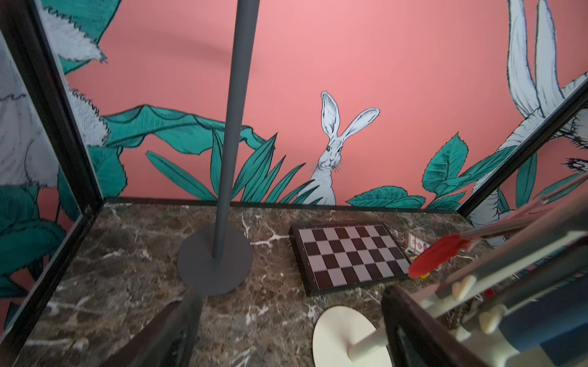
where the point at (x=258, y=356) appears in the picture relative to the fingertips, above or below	Below
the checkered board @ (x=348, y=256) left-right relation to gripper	Right
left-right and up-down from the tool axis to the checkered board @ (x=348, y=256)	131 mm to the right, 265 mm down
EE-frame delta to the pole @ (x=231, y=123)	66 mm to the left, 33 mm up, 178 mm forward
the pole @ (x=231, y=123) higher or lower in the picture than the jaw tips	Higher
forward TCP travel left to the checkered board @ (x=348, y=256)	272 mm
